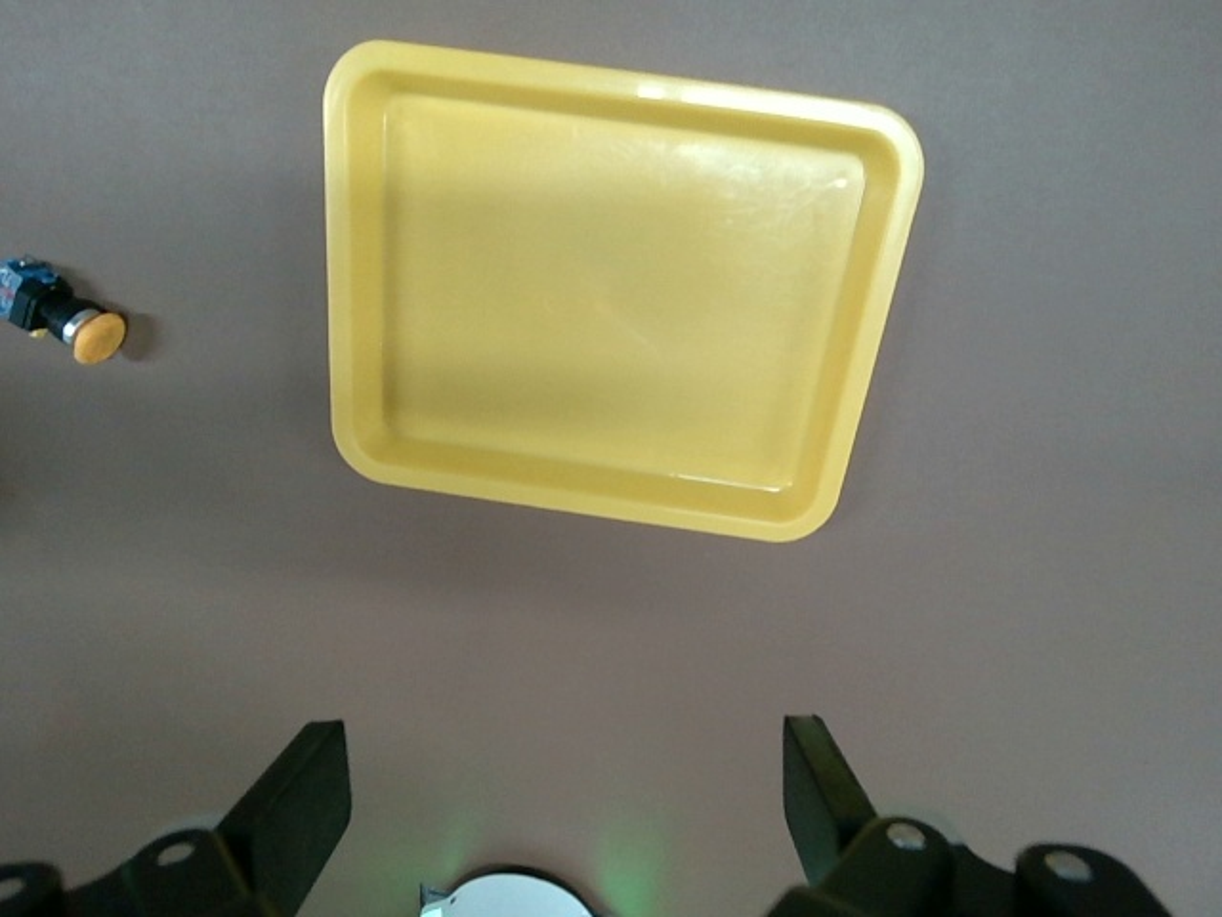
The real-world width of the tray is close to 33.0 cm.
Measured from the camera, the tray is 45.9 cm away.
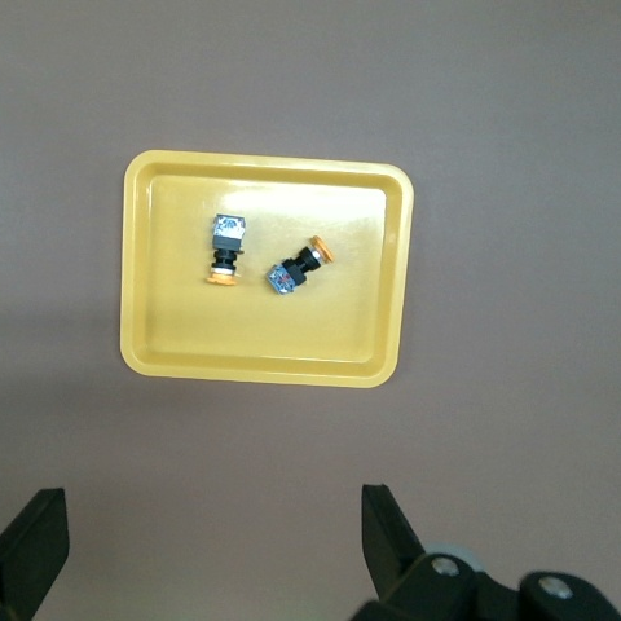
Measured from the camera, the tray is 62.3 cm away.
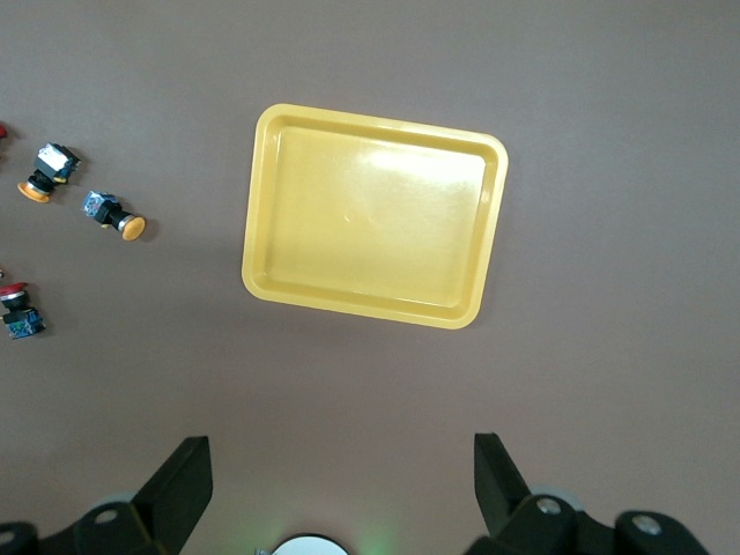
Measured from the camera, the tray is 62.4 cm away.
